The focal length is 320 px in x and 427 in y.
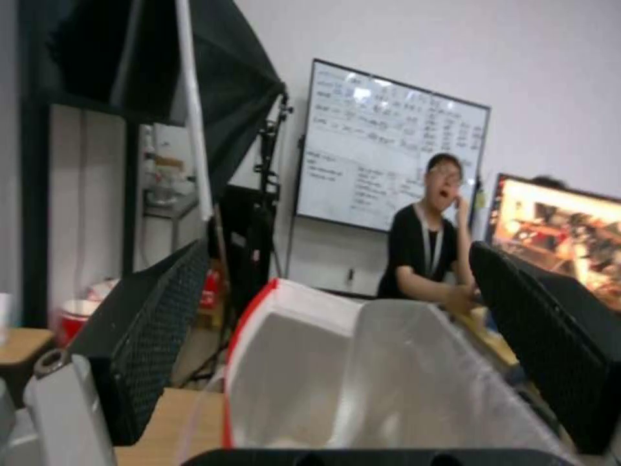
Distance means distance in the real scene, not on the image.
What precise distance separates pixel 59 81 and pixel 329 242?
2202 mm

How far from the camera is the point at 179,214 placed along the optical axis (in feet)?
5.527

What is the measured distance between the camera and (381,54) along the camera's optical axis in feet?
7.946

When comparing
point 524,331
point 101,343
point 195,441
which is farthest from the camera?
point 195,441

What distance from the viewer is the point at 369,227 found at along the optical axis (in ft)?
8.315

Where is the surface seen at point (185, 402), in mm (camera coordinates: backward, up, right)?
(-629, -252, -252)

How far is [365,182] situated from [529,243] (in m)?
1.436

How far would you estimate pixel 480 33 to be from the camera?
96.75 inches

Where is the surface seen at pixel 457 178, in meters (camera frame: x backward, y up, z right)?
(-1.627, 0.218, 0.757)

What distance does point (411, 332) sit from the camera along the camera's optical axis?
37.8cm

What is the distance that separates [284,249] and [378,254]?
0.839 meters

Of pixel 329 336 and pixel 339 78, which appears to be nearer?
pixel 329 336

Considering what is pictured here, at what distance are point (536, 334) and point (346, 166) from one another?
2.381 metres

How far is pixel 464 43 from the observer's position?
2458 mm

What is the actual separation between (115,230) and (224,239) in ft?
4.693

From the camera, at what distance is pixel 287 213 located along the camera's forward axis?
2570mm

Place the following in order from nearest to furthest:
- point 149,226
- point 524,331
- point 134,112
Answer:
point 524,331, point 134,112, point 149,226

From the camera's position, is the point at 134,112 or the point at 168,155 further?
the point at 168,155

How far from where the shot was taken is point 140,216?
51.01 inches

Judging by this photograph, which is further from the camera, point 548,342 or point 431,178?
point 431,178

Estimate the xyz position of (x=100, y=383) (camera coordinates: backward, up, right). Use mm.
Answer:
(-67, -24, -45)

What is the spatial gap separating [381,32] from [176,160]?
5.679 feet

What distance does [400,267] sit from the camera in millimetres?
1631
